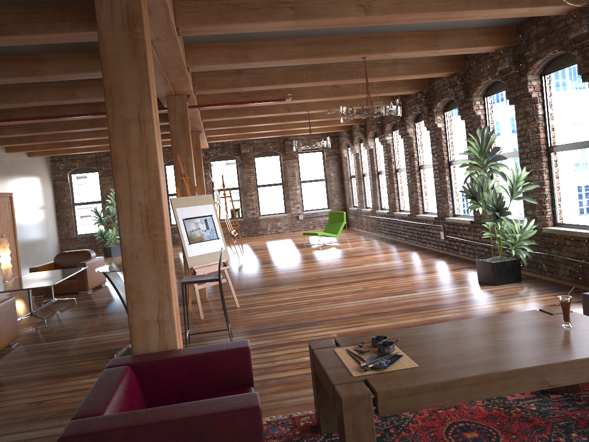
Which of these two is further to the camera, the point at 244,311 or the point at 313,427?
the point at 244,311

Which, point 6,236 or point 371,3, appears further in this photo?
point 6,236

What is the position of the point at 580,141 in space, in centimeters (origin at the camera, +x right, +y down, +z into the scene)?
(344, -67, 613)

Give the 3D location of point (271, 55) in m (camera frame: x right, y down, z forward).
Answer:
(-0.29, -1.75, 6.30)

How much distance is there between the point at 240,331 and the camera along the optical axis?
5682 mm

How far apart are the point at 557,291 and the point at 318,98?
5.17 m

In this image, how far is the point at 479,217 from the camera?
329 inches

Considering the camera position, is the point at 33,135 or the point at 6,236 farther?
the point at 6,236

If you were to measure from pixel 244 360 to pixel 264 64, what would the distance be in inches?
167

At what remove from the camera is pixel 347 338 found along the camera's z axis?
10.6ft

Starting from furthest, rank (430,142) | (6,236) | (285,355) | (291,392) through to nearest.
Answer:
1. (6,236)
2. (430,142)
3. (285,355)
4. (291,392)

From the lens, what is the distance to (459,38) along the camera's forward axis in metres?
6.64

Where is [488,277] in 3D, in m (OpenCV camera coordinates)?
(2.58, 1.06, 6.76)

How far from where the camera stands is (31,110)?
8671mm

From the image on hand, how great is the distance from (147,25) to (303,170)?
553 inches

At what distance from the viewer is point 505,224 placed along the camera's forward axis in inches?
275

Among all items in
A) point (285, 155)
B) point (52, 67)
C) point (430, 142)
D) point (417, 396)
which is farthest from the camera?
point (285, 155)

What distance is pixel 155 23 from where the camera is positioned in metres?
4.43

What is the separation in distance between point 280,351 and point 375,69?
193 inches

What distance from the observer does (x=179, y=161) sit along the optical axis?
6.98m

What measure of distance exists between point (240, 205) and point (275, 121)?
5472 mm

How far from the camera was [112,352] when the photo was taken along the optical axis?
17.6 ft

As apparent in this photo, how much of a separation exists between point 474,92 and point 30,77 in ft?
20.6
